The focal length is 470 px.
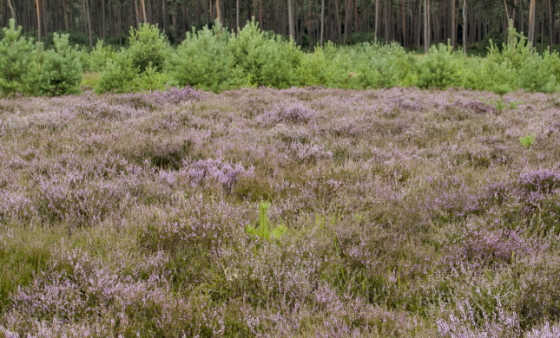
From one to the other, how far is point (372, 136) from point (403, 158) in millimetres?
1919

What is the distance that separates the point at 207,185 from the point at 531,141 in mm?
5104

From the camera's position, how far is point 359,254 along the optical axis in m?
3.40

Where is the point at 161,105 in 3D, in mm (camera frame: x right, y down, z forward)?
(-2889, -1557, 12152)

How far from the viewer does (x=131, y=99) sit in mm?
12905

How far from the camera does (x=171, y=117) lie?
9.53m

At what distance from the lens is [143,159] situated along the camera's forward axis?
6.45m

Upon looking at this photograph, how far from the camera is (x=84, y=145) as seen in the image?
7039 mm

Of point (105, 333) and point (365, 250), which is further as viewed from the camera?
point (365, 250)

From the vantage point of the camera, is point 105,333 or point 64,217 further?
point 64,217

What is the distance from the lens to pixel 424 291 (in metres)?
2.90

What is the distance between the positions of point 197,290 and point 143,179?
2.64 m

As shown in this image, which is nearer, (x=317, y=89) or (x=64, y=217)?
(x=64, y=217)

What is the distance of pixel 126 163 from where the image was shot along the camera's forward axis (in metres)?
6.10

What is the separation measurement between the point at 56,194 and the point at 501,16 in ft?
218

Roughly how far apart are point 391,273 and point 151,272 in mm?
1636

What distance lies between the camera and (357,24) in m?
62.6

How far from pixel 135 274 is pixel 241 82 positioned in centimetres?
1550

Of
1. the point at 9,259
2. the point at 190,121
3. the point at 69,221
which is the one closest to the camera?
the point at 9,259

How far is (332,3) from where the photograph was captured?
64499 millimetres

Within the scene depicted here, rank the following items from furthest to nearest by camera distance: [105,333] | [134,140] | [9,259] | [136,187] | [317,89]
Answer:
[317,89], [134,140], [136,187], [9,259], [105,333]

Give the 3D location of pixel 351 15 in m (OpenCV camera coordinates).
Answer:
(9.71, -20.65, 63.64)

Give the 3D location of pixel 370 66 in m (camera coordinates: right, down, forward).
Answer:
(3.95, -4.45, 20.33)
